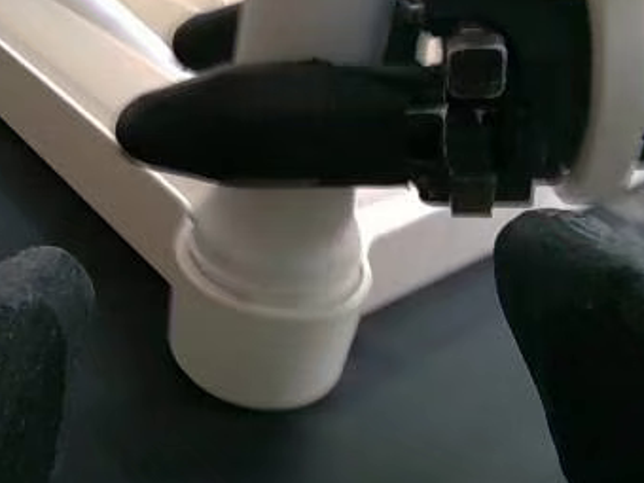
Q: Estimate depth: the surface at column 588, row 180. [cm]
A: Somewhere near 16.6 cm.
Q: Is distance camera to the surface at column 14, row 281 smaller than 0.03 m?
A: no
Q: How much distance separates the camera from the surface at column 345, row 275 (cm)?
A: Roughly 20.9 cm from the viewpoint.
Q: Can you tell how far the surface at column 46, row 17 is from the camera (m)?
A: Somewhere near 0.371 m.
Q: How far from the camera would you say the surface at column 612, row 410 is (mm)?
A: Roughly 79 mm.
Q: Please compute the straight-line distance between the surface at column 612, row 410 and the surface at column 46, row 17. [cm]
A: I get 36.0 cm.
